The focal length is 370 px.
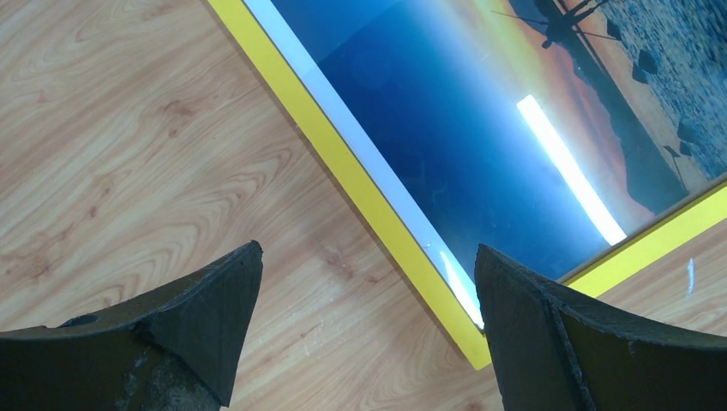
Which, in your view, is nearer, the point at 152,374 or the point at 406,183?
the point at 152,374

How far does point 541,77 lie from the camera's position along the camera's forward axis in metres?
0.284

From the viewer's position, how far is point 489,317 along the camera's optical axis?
0.130 metres

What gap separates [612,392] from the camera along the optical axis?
0.066 m

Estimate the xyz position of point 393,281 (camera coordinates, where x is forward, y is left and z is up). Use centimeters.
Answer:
(30.8, -1.9, -6.0)

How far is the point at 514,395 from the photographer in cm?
10.8

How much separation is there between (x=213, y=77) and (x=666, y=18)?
13.94 inches

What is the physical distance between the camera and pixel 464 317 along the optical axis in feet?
0.974

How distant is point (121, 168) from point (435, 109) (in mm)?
261

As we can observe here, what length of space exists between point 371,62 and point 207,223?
0.613ft

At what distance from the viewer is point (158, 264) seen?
0.311 meters

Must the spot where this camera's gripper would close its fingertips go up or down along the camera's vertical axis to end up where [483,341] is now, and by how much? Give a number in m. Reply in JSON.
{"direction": "down", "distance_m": 0.089}

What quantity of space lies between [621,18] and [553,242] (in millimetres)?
179

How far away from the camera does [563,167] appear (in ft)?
0.948

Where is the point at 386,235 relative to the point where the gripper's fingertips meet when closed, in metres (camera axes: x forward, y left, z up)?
(0.145, -0.014, -0.004)

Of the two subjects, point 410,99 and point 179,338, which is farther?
point 410,99

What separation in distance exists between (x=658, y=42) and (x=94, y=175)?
462 millimetres

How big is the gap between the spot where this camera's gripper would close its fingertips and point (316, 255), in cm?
16.6

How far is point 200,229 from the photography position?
30.8 cm

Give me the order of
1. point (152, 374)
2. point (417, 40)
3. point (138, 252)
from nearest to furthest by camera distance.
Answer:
point (152, 374), point (417, 40), point (138, 252)

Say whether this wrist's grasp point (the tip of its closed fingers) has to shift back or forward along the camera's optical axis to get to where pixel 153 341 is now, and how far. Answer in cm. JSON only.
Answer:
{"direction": "back", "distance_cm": 7.6}

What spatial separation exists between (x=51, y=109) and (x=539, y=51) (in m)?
0.395

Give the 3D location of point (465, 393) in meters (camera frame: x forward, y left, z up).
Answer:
(0.315, -0.081, -0.158)

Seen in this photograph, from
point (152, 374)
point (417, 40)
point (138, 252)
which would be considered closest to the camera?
point (152, 374)

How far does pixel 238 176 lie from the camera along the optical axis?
30.4cm

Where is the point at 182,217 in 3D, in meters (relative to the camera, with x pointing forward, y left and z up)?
(0.308, 0.157, -0.007)

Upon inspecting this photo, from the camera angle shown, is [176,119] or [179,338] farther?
[176,119]
